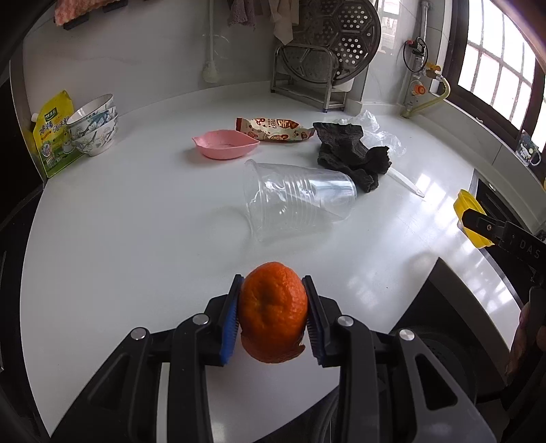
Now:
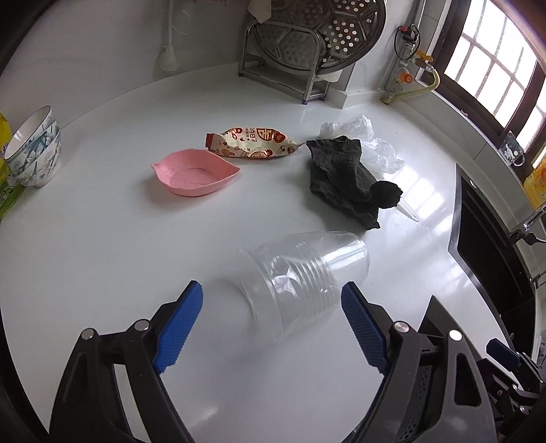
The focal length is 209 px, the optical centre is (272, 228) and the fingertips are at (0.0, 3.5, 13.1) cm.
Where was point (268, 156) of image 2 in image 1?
[284, 139]
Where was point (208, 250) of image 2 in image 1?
[228, 190]
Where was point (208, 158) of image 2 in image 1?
[237, 136]
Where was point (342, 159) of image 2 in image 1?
[344, 138]
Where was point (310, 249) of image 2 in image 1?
[301, 173]
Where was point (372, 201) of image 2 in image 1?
[368, 165]
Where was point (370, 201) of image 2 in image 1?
[366, 164]
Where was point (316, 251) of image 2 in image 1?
[306, 175]
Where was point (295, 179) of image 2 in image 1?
[306, 155]
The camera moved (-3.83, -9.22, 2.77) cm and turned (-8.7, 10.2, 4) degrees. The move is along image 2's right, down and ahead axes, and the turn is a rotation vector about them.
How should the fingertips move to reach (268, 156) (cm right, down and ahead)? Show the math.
Same point in image 1: (284, 139)
Lens distortion: too large to triangulate
Estimated depth ~ 24.8 cm
Right of the camera ~ -0.6 cm
Down from the camera ~ -8.9 cm
From the fingertips = (right, down, depth) - fingertips = (-0.6, -8.9, 24.8) - (0.0, 3.5, 13.1) = (-0.6, -12.4, 11.7) cm
Between the fingers? no
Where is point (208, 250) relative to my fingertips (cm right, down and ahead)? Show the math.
Same point in image 1: (228, 190)
Lens distortion: small
Without the rotation = (228, 190) rotated by (8.7, -10.2, -4) degrees = (180, 158)
Disparity in y = 158 - 250 = -92 px
Pixels from centre = 158 - 228 = -70 px
Depth = (focal length * move down - pixels from centre * move ahead) / disparity = (209 * (-9.22) - (-70) * 2.77) / (-92) = (-1926.98 - (-193.9)) / (-92) = -1733.08 / (-92) = 18.8 cm
Right of the camera ~ -6.1 cm
Down from the camera ~ 2.1 cm
From the fingertips = (right, down, depth) - fingertips = (-6.1, 2.1, 18.8) - (0.0, 3.5, 13.1) = (-6.1, -1.4, 5.7) cm
Between the fingers? no
